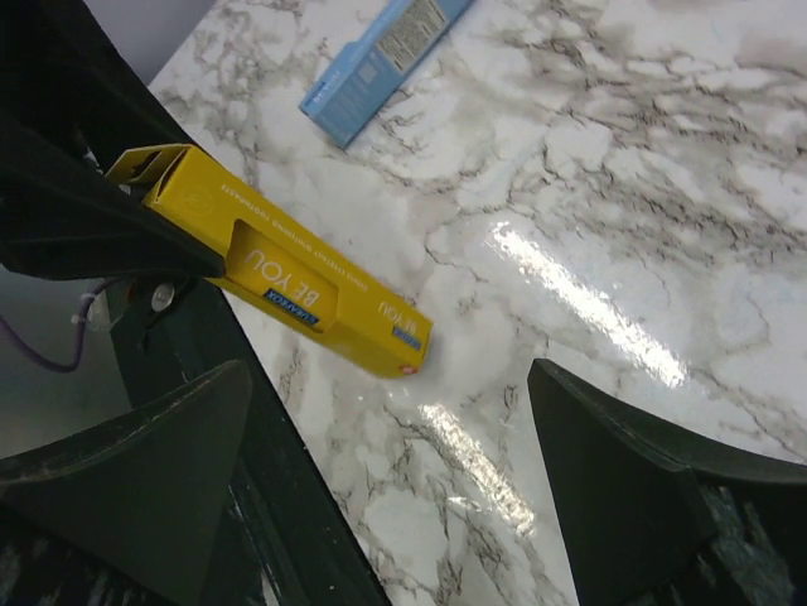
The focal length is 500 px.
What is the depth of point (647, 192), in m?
0.270
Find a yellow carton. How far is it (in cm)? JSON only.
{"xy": [284, 270], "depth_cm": 23.7}
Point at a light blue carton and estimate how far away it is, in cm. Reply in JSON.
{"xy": [368, 70], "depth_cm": 37.4}
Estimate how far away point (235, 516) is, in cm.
33.3
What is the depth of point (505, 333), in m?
0.284
